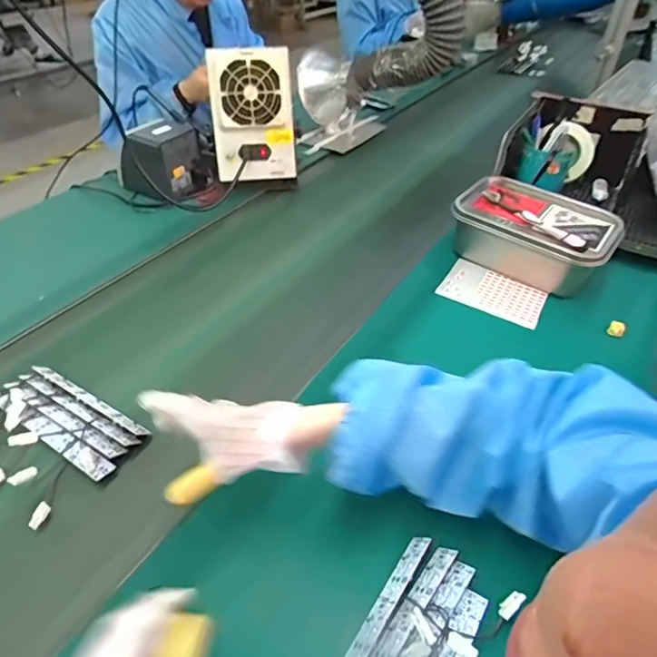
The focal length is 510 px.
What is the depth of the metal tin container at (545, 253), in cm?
83.2
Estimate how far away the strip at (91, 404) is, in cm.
61.5
